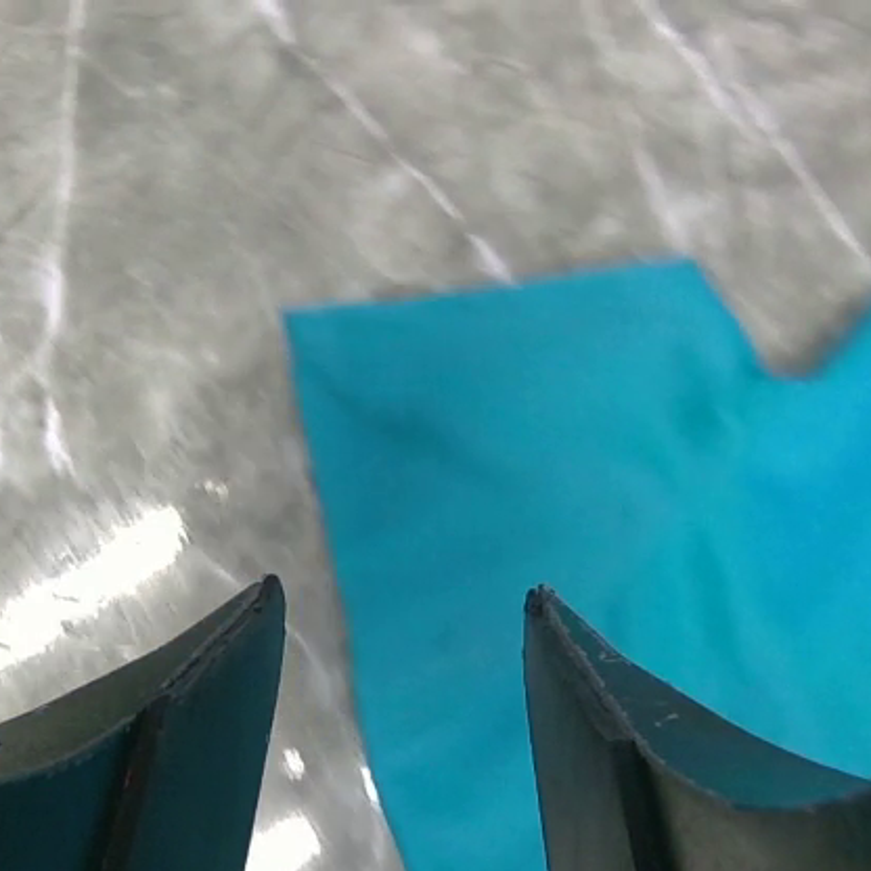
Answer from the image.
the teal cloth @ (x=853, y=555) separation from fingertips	0.203 m
